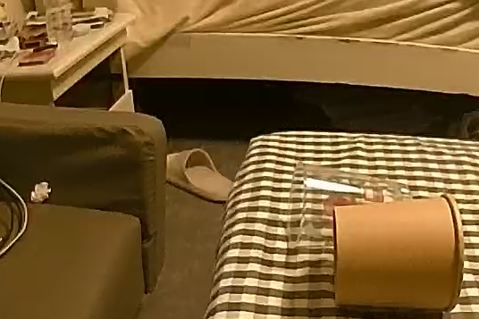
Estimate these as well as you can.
[request] How far should the jaws open to grab the brown paper cup at (398, 252)? Reply in plain English.
[reply] I'd say 0.089m.
